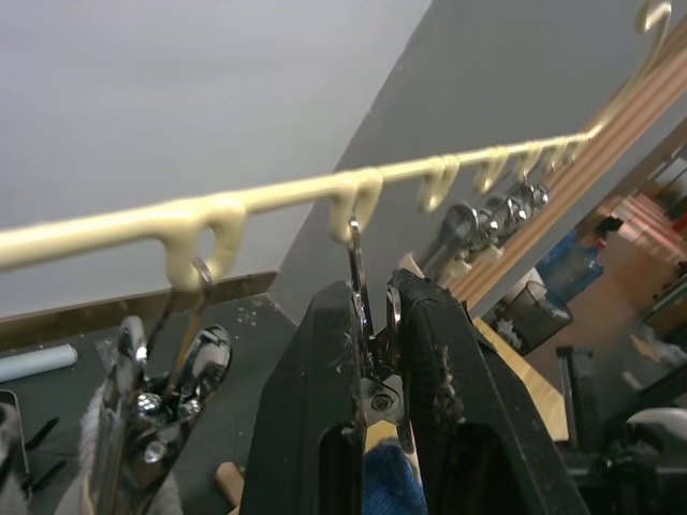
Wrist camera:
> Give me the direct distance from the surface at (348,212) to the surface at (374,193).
0.7 cm
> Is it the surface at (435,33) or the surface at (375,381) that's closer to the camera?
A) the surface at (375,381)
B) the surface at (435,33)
A
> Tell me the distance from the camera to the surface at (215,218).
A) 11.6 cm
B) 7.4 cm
B
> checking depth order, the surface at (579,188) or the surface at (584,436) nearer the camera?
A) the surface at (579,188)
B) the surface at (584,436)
B
